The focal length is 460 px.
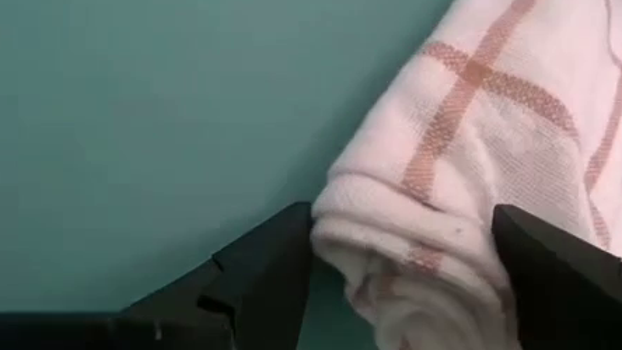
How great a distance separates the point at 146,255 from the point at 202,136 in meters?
0.03

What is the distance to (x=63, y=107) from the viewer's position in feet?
0.37

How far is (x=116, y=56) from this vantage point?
119 millimetres

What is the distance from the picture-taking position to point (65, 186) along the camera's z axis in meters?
0.11

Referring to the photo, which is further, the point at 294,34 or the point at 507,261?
the point at 294,34

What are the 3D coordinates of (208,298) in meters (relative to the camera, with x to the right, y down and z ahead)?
(-0.014, 0.017, 0.065)

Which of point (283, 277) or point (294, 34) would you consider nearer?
point (283, 277)

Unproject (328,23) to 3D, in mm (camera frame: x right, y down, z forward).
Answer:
(6, -52, 152)

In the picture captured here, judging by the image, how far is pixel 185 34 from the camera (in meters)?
0.13

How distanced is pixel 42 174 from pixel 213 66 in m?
0.05

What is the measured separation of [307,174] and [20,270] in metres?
0.07

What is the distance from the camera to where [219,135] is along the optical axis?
5.03 inches

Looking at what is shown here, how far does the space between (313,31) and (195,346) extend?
0.12 m

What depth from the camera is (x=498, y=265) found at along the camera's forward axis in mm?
94

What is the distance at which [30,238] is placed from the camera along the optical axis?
0.10 metres

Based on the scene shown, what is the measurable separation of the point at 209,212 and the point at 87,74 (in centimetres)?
4.5

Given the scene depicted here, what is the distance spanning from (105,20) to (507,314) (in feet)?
0.39

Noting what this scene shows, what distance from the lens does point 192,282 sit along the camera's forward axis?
7.0 centimetres

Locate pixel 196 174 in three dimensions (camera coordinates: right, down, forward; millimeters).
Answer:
(-29, 0, 123)

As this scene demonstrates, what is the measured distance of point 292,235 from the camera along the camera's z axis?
3.51 inches

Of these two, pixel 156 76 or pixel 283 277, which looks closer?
pixel 283 277
